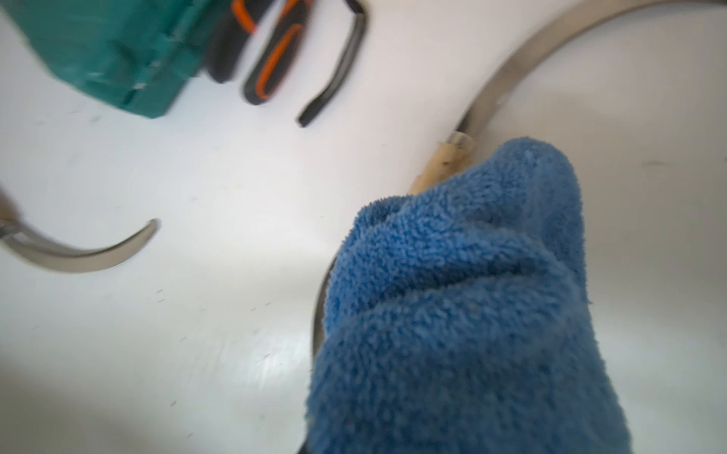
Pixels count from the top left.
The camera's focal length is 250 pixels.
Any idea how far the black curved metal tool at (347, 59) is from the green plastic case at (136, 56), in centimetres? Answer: 14.1 centimetres
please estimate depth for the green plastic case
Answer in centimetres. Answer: 17.0 centimetres
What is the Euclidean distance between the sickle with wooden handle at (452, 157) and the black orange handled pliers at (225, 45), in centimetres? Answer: 17.7 centimetres
